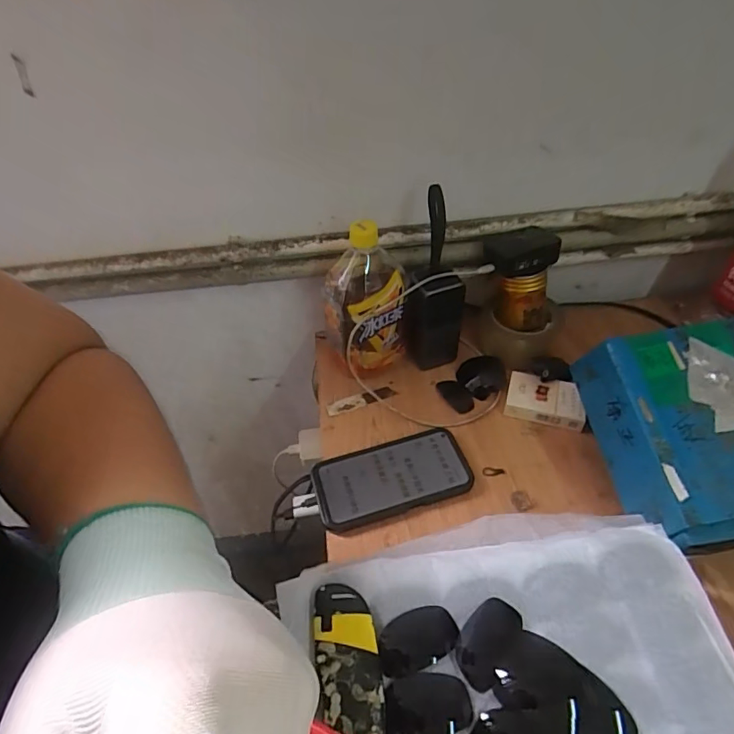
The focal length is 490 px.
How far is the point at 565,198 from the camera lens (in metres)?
0.707

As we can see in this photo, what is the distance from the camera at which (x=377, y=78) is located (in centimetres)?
40.1

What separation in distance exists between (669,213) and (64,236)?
29.27 inches

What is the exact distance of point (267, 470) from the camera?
97.4 centimetres

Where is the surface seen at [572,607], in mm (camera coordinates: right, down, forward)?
(140, 163, 339)

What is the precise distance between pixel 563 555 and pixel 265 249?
455 millimetres

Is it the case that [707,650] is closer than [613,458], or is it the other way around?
[707,650]

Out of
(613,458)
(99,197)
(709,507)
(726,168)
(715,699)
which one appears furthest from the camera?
(726,168)

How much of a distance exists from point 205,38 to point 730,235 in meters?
0.691

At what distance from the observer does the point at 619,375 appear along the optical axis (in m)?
0.463

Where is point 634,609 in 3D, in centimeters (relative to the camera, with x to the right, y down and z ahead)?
(18.1, 16.4, 33.7)

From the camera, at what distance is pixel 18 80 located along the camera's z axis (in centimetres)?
46.4

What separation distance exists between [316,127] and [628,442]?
1.492 ft

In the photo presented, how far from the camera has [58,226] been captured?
0.549m

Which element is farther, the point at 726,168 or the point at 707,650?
the point at 726,168

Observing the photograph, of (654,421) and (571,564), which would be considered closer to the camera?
(571,564)

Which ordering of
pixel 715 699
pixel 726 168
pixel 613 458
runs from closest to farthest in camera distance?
pixel 715 699, pixel 613 458, pixel 726 168

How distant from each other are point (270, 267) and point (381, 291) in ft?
0.515

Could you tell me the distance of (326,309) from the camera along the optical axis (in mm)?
593

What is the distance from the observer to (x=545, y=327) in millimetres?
632

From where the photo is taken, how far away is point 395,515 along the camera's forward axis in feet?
1.688

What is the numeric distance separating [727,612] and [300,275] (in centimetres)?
55.6

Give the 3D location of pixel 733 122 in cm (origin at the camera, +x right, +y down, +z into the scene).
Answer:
(44.5, -29.8, 59.9)
